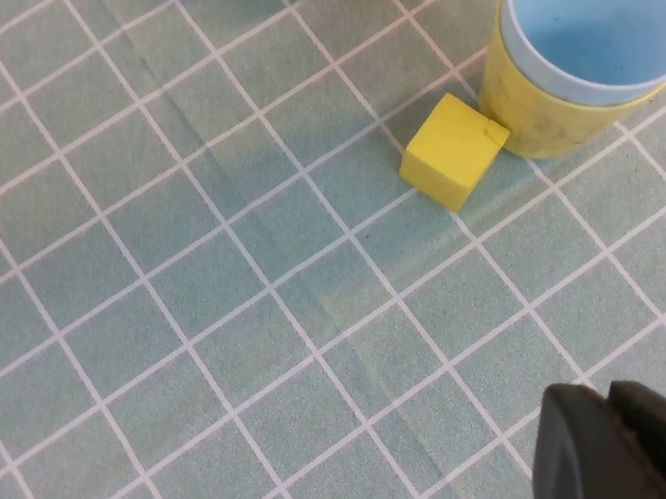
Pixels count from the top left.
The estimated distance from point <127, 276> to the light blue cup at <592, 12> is 25 cm.
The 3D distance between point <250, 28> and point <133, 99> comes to 7 cm.
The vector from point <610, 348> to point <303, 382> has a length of 14 cm.
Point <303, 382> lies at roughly 35 cm from the camera.
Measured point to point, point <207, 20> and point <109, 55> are 5 cm apart.
